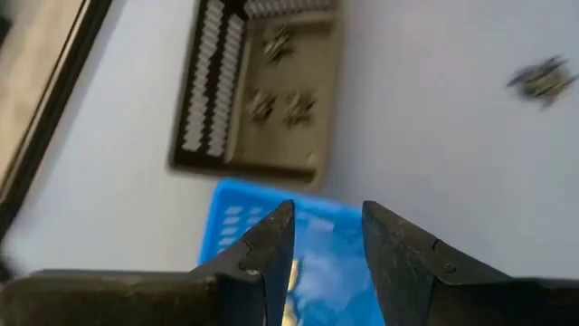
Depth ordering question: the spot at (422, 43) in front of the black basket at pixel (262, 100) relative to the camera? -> yes
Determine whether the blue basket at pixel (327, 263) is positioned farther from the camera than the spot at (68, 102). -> no
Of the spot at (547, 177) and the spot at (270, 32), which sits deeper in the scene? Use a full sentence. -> Of the pair the spot at (547, 177) and the spot at (270, 32), the one farther out is the spot at (270, 32).
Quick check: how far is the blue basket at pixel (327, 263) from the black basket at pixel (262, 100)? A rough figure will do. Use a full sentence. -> A straight line from the blue basket at pixel (327, 263) to the black basket at pixel (262, 100) would be 14 cm long.
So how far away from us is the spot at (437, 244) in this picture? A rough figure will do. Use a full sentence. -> In this image, the depth of the spot at (437, 244) is roughly 7 cm.
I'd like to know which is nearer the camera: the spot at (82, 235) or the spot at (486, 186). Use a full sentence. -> Comparing how far the spot at (82, 235) and the spot at (486, 186) are from the camera, the nearer is the spot at (486, 186).
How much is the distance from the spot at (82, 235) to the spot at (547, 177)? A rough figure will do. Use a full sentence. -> A string stretched from the spot at (82, 235) to the spot at (547, 177) would measure 40 cm.
